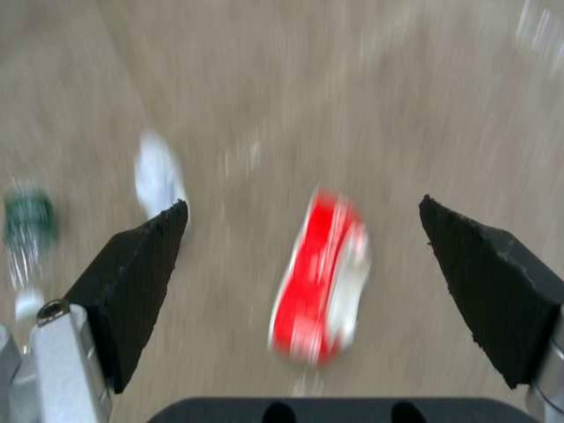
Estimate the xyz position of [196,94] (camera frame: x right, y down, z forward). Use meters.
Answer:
(-0.164, -0.167, 0.531)

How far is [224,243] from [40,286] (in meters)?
0.284

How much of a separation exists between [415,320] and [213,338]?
0.255m

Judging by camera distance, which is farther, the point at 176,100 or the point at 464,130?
the point at 176,100

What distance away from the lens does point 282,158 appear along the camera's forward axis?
17.83 inches

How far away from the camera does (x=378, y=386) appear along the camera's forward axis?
33.0 cm

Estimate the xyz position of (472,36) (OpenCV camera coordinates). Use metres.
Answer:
(0.308, -0.220, 0.471)

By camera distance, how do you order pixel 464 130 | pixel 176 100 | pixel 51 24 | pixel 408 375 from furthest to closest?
pixel 51 24
pixel 176 100
pixel 464 130
pixel 408 375

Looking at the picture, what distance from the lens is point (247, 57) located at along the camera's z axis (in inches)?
21.27

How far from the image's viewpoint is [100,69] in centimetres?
60.3

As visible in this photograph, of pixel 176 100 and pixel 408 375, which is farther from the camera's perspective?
pixel 176 100

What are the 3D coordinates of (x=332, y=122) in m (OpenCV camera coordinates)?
(0.076, -0.110, 0.460)

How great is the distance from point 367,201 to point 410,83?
0.575 feet

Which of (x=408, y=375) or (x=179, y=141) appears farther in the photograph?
(x=179, y=141)

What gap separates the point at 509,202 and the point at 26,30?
40.60 inches

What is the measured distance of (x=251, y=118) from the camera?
0.490 metres

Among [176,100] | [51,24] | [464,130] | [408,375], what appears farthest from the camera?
[51,24]

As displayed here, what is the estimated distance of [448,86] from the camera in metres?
0.446

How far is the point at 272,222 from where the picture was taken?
1.376 feet

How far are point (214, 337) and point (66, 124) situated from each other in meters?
0.465

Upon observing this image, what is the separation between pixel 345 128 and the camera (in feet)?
1.484

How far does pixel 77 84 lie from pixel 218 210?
422 millimetres

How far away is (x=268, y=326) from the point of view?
1.221 ft
